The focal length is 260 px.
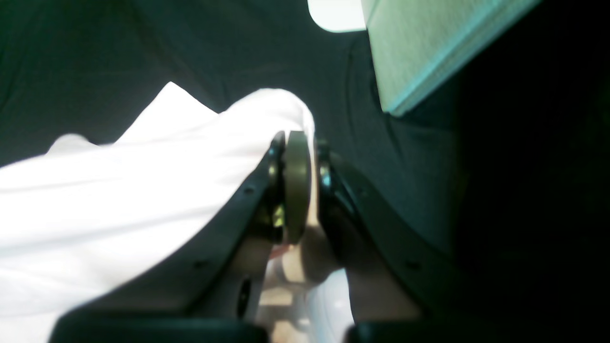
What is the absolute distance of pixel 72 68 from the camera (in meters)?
0.280

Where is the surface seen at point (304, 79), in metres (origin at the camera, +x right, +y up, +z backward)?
(-0.002, 0.103, -0.292)

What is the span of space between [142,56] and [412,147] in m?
0.313

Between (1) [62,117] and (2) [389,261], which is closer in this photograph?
(2) [389,261]

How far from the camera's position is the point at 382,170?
0.273 m

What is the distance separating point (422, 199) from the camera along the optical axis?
0.269 metres

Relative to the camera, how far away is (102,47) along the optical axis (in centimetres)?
28.7

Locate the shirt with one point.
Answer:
[119, 191]

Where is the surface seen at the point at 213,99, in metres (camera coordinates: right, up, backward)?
(-0.099, 0.078, -0.281)

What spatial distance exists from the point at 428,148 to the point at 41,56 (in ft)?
1.427

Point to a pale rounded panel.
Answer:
(337,13)

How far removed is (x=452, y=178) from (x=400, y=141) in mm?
66

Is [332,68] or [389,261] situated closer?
[389,261]

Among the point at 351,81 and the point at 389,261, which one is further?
the point at 351,81

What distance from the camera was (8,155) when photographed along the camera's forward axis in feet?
0.842

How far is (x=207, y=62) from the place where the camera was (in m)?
0.290

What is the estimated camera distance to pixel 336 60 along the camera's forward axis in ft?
0.981

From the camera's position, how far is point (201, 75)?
11.27 inches

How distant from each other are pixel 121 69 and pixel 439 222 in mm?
374
